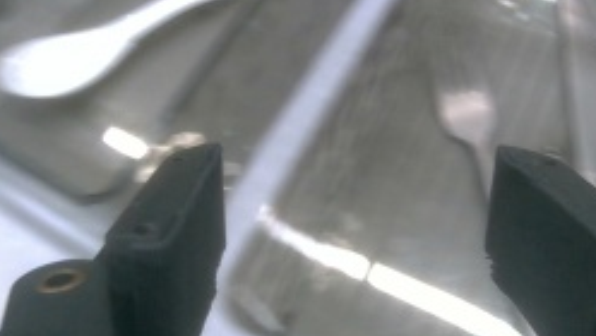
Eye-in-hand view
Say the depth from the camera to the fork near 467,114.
About 0.248 metres.

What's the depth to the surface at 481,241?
About 0.222 metres.

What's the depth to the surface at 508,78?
About 0.254 metres.

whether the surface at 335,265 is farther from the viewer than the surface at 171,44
Nope.

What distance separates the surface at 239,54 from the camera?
About 0.200 metres.

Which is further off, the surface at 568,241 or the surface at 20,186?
The surface at 20,186.

